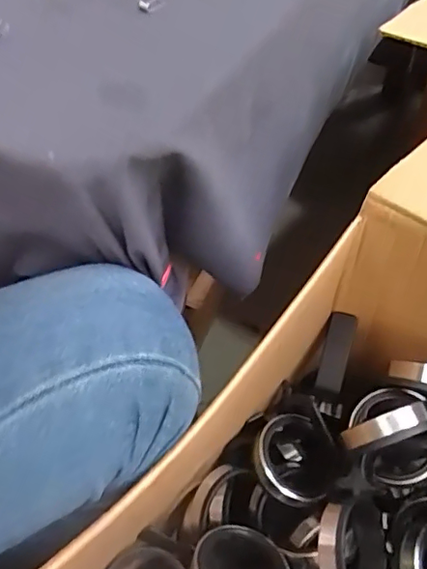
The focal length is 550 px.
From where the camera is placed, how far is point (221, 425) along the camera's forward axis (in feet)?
1.570

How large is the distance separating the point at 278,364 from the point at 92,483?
0.258m

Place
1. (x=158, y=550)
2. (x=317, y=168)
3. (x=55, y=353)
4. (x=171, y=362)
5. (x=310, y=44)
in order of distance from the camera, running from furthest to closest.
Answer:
(x=317, y=168) → (x=158, y=550) → (x=310, y=44) → (x=171, y=362) → (x=55, y=353)

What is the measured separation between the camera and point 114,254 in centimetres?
30.5

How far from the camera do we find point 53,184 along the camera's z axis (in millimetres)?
256

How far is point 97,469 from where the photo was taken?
259mm

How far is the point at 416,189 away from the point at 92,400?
27.0 centimetres

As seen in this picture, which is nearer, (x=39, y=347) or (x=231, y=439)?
(x=39, y=347)

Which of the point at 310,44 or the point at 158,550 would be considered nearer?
the point at 310,44

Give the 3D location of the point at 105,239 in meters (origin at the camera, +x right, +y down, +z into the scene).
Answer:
(-0.058, -0.025, 0.292)

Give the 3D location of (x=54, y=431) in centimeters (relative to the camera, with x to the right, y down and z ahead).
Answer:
(-7.2, 6.6, 24.7)

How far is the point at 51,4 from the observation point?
34.6 cm

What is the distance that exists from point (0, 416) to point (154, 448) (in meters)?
0.077

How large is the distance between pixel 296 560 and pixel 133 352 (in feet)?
0.796

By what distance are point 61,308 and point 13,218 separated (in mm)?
73

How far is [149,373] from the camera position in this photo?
0.867 ft

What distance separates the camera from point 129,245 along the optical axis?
29.8cm

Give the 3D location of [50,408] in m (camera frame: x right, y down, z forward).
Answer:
(-0.073, 0.055, 0.246)

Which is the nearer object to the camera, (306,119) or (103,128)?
(103,128)

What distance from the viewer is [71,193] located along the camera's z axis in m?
0.258

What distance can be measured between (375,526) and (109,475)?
0.746 ft

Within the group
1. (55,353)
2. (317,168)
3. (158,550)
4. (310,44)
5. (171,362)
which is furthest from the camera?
(317,168)

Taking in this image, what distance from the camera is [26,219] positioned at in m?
0.296
